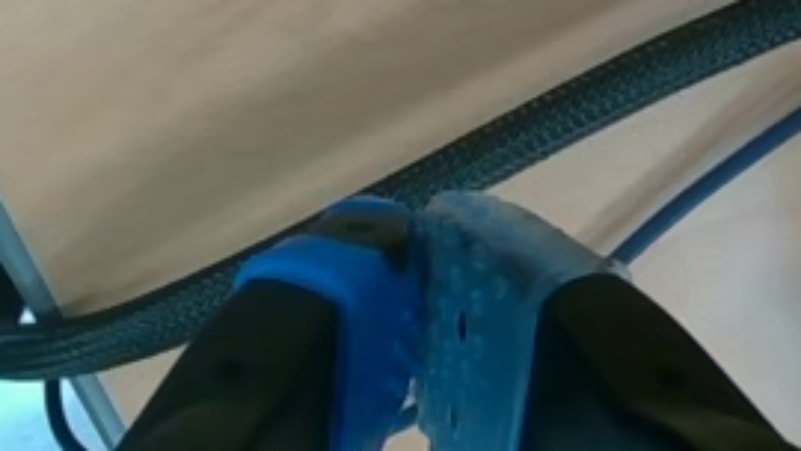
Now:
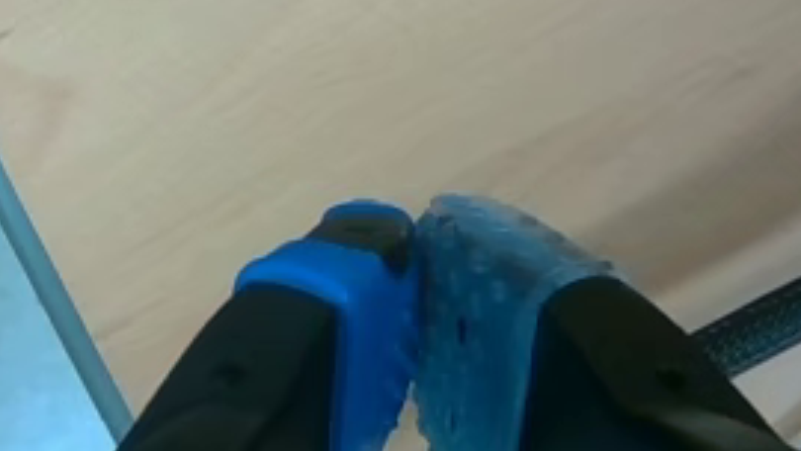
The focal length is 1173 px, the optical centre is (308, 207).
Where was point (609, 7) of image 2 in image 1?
out of view
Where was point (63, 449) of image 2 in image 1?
out of view
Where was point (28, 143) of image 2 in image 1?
out of view
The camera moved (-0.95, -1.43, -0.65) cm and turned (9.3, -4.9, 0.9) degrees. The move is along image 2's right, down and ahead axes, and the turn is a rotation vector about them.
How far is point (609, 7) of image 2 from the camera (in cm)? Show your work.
Match in image 1: out of view, so can't triangulate
Depth ≈ 27.1 cm
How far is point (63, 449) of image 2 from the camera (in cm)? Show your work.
Match in image 1: out of view, so can't triangulate
Depth ≈ 103.9 cm
